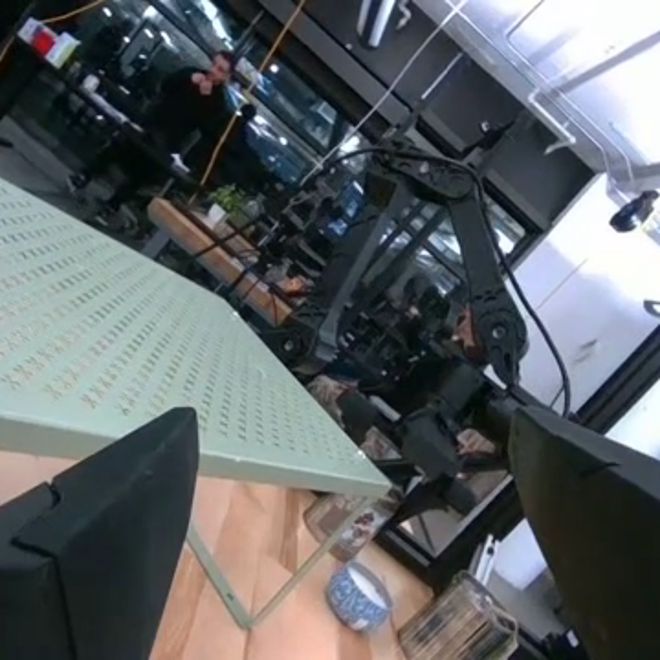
Q: Quick one: is the blue patterned holder at (356, 594) under 7 inches wide? Return a boolean.
A: true
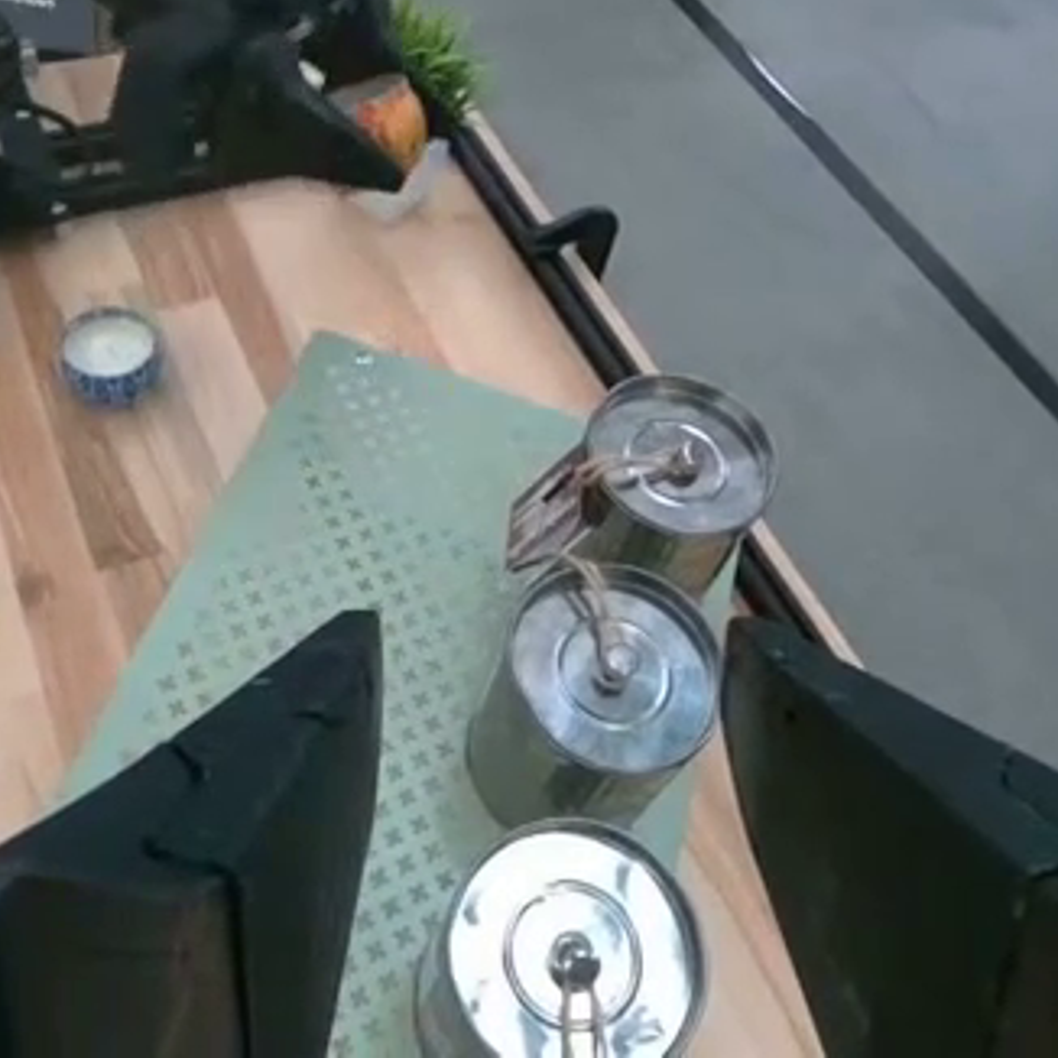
Q: Quick one: is the blue-patterned candle at (111, 358) under 1.2 inches wide? Return a boolean.
A: false
